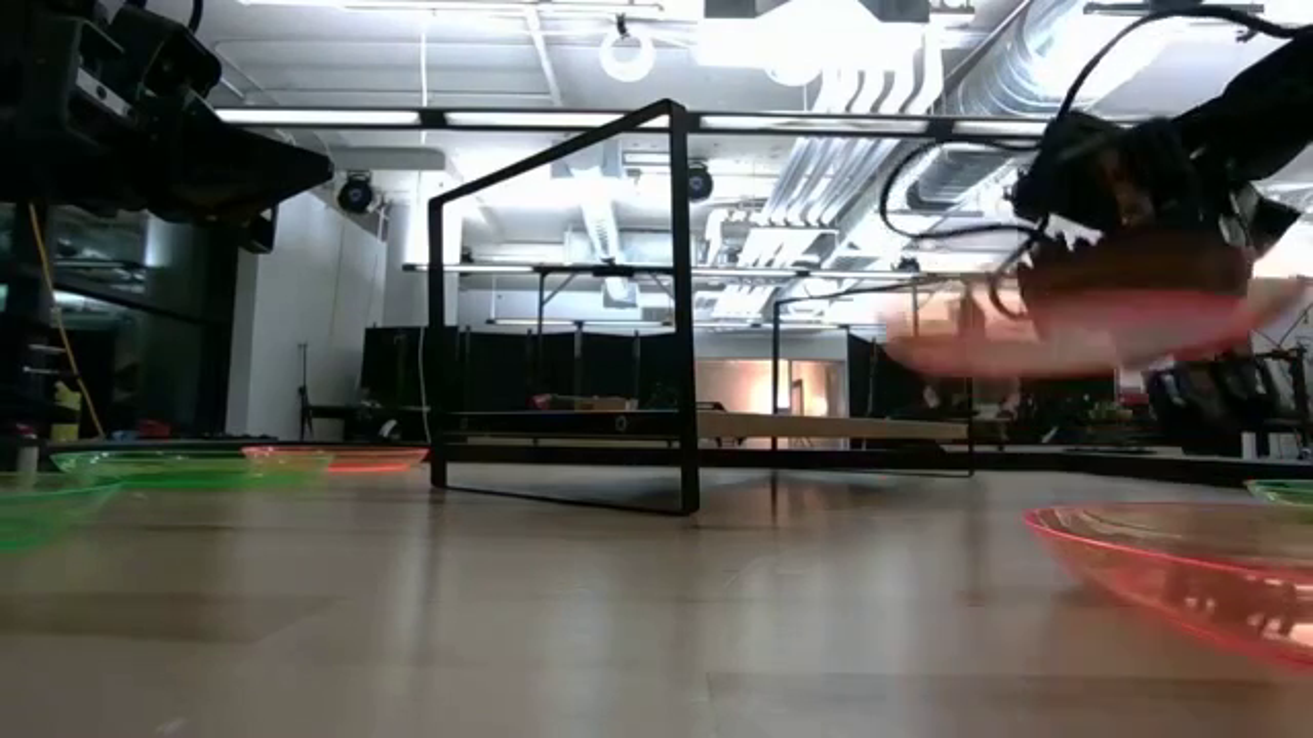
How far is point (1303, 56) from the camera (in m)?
0.395
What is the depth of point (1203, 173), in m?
0.426
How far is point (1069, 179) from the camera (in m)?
0.385
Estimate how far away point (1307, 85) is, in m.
0.386
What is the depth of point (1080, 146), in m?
0.369
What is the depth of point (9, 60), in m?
0.367
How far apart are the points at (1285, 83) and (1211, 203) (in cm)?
8.2
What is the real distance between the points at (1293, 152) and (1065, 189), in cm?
15.8
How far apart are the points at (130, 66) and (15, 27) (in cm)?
6.7
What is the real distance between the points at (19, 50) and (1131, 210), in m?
0.618
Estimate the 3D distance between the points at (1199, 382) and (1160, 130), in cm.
15.1
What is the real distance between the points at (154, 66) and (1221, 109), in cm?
62.2
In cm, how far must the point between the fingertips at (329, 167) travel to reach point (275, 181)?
3.0
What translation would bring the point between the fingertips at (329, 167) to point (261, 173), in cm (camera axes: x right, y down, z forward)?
-3.0, 0.8, -1.6
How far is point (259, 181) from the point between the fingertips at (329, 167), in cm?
3.8
